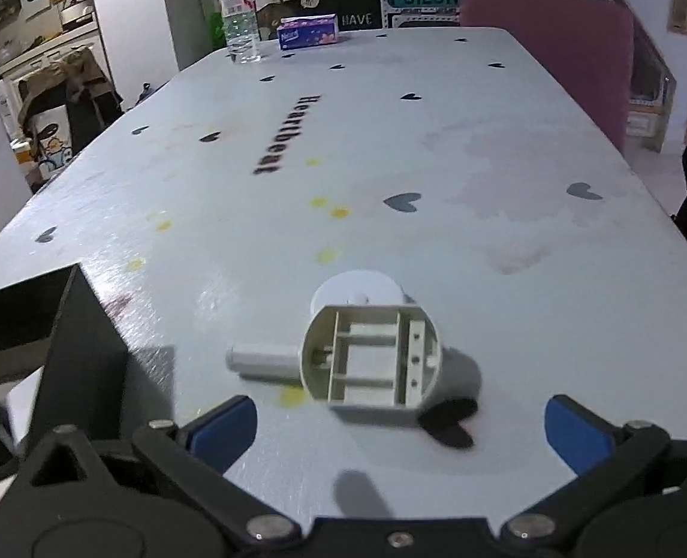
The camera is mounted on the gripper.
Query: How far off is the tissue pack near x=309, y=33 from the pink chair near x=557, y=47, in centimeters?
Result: 113.5
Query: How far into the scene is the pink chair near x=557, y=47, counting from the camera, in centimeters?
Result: 139.7
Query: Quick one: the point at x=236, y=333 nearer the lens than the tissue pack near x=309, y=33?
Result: Yes.
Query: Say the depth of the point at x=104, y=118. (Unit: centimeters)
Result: 145.2
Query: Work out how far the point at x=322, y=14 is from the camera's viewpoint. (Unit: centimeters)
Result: 174.6
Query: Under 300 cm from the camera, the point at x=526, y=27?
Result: Yes.
